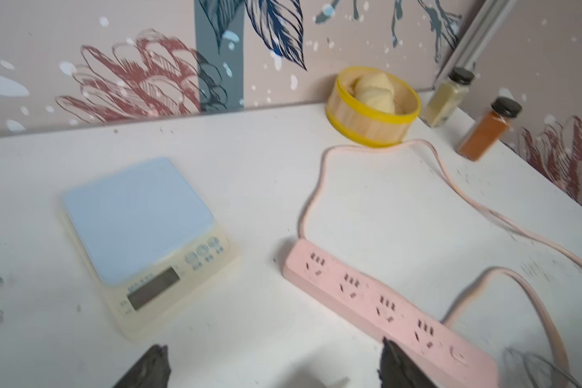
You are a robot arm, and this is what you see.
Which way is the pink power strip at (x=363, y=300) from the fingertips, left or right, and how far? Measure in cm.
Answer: About 10.3 cm to the right, I think.
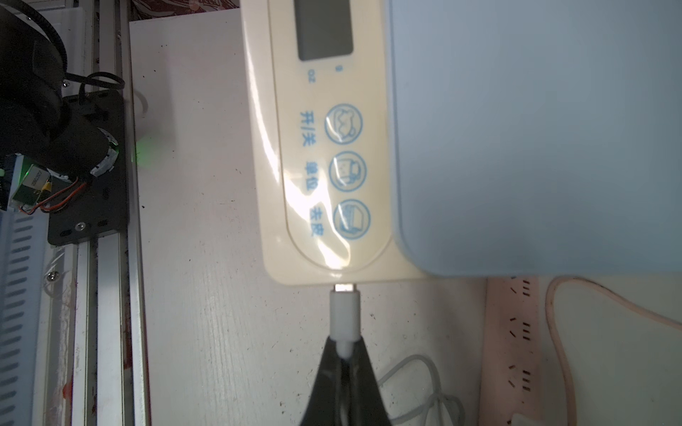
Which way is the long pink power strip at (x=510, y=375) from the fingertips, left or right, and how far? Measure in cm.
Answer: About 16.1 cm to the right, I think.
